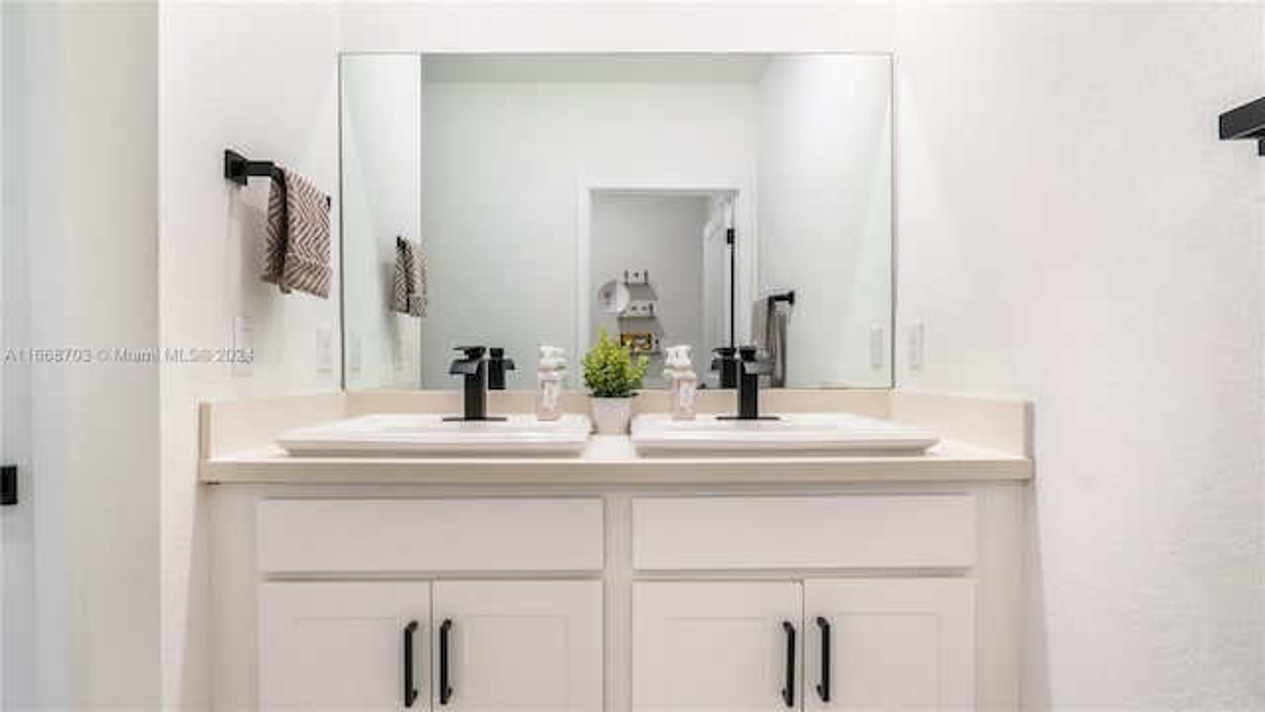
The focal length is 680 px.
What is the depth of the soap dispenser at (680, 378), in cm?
162.4
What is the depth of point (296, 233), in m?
1.296
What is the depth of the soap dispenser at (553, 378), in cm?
160.7
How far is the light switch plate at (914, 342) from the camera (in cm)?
162.2
